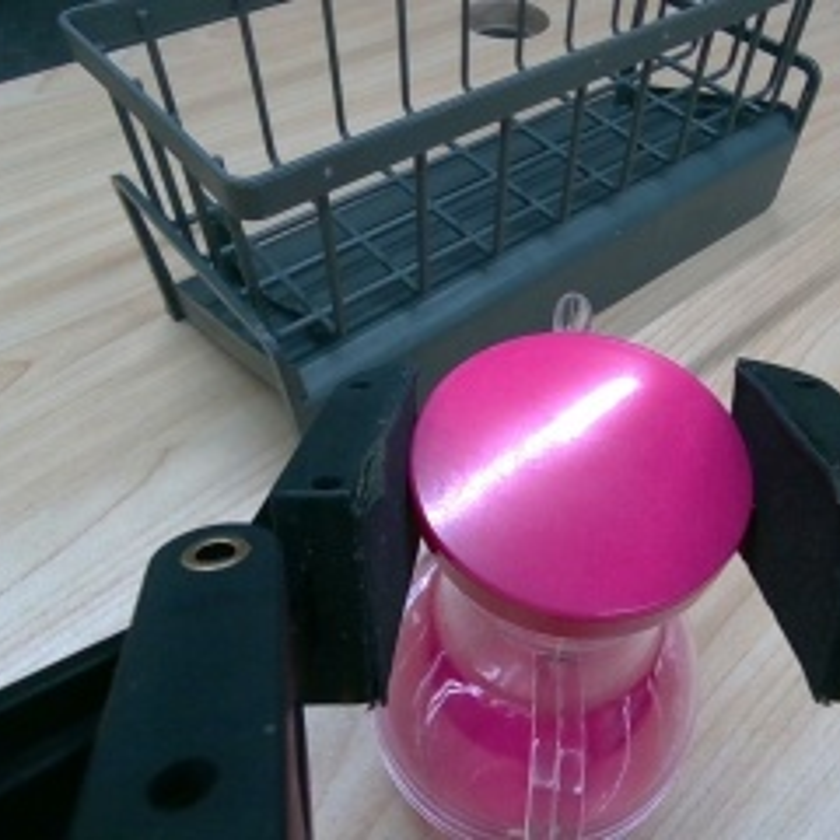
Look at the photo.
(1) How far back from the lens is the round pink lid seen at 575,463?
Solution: 91 millimetres
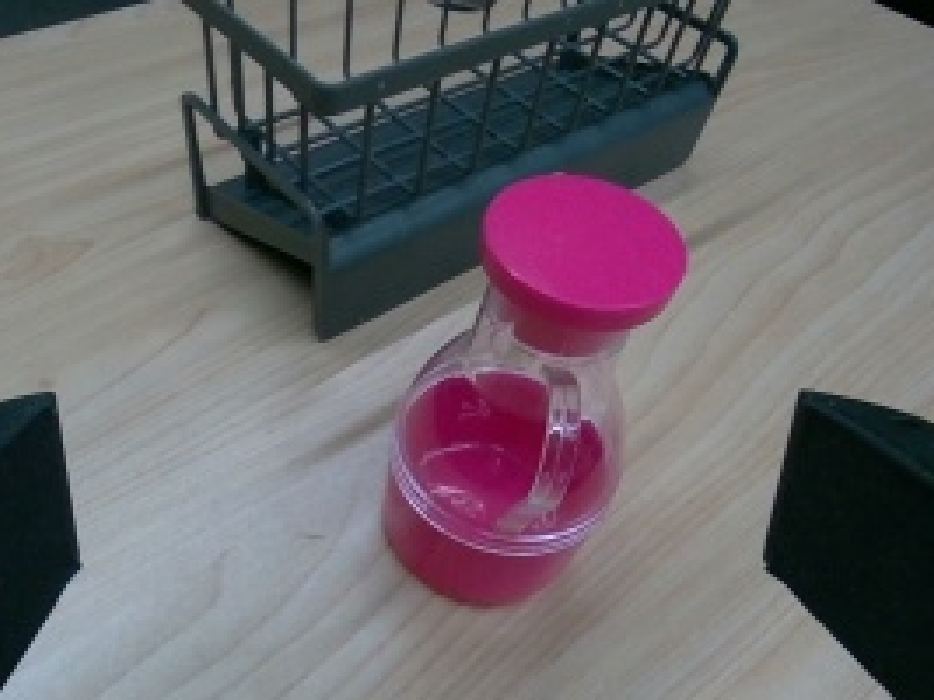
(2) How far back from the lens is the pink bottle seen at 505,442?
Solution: 186 millimetres
